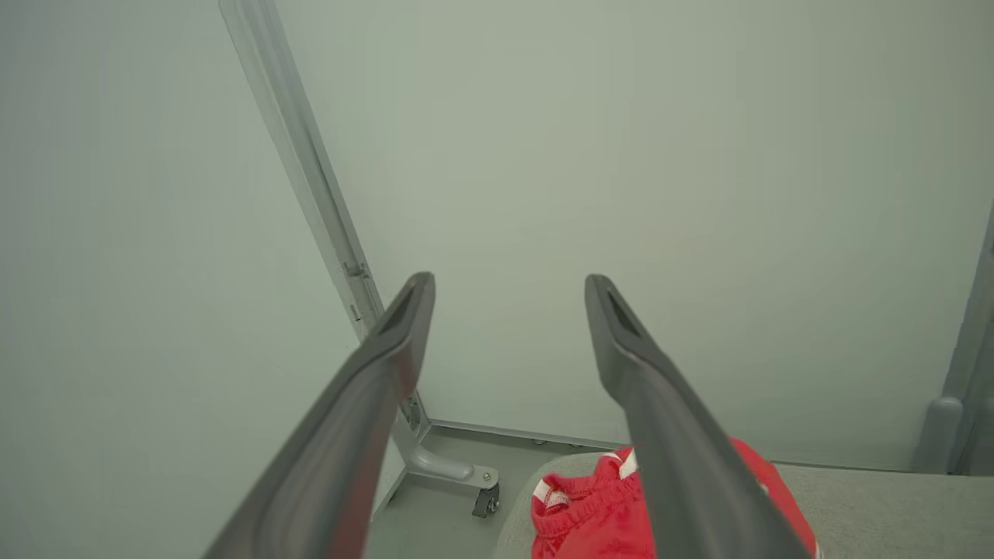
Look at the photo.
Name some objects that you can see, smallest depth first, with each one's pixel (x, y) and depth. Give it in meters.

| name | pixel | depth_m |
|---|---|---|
| red shorts | [603, 513] | 0.319 |
| white partition panel | [793, 199] | 0.480 |

